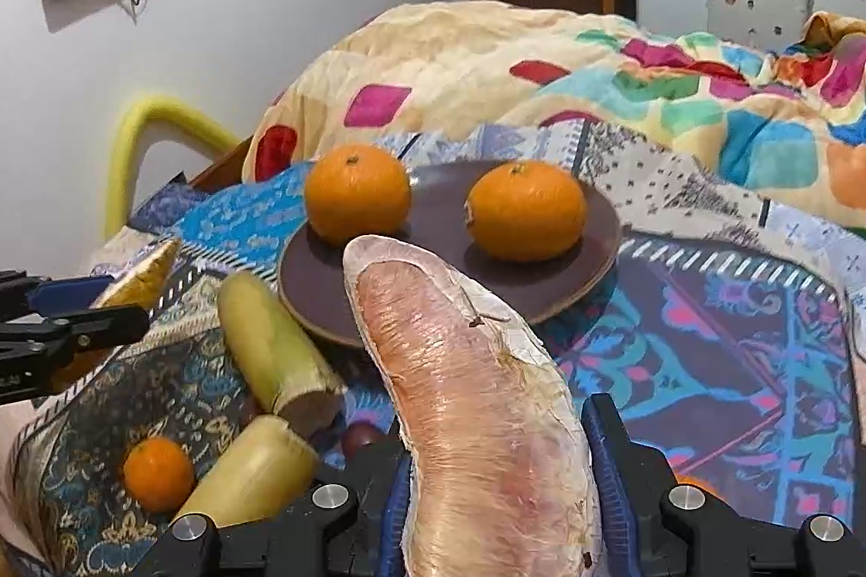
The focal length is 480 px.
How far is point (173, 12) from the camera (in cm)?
95.2
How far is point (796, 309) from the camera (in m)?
0.217
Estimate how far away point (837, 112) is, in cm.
57.5
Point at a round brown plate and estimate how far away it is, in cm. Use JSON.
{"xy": [308, 276], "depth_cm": 25.5}
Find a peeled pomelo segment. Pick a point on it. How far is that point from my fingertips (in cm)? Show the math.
Where the fingertips would meet: at (507, 424), depth ≈ 12.9 cm
Peeled pomelo segment: at (501, 527), depth ≈ 8.2 cm
Forward = object depth - fingertip depth = 8.2 - 12.9 = -4.7 cm
Right of the fingertips ≈ -0.1 cm
Down from the fingertips ≈ 0.8 cm
Distance = sqrt(forward^2 + right^2 + down^2) = sqrt((-4.7)^2 + (-0.1)^2 + 0.8^2) = 4.8 cm
